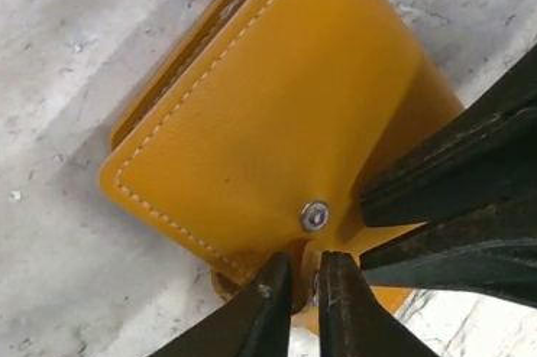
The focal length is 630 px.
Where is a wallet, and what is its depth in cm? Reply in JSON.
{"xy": [294, 93], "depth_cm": 14.4}
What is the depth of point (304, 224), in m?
0.16
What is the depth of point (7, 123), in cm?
12.9
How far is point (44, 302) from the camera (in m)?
0.15
